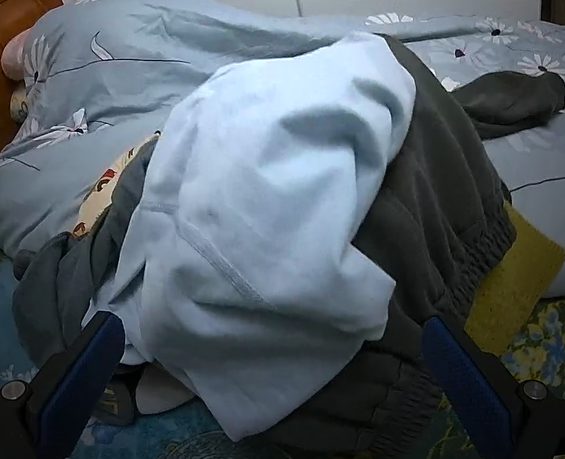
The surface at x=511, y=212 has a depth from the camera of 0.294 m.
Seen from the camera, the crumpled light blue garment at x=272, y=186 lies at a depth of 0.142 m.
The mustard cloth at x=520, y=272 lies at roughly 0.271 m from the camera.
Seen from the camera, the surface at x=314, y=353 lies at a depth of 0.175 m.
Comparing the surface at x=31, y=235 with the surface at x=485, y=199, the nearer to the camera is the surface at x=485, y=199.
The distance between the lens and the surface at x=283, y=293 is 0.143 m.
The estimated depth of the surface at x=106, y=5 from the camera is 0.708 m.
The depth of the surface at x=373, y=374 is 0.185 m.
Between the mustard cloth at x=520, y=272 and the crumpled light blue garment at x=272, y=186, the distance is 0.265 m.
